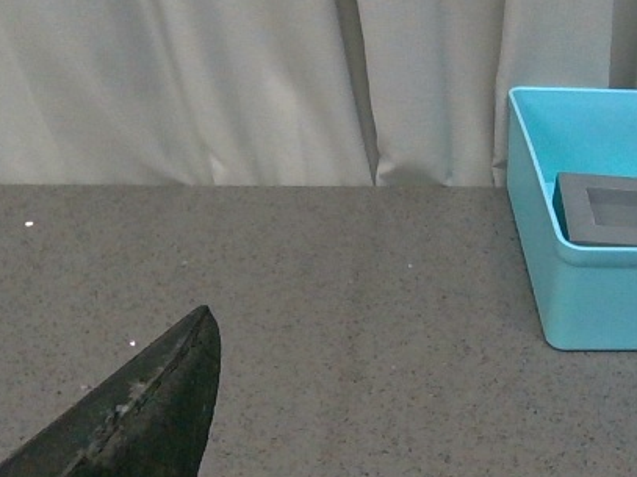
How far away along the pointing direction is the square-recess cube at x=604, y=211 from the gripper fingertips? Answer: 12.9in
Are my fingertips within 10in of the blue box at x=604, y=297? Answer: No
What lateral offset do the fingertips have to make up to be aligned with the square-recess cube at x=604, y=211? Answer: 5.3in to the right
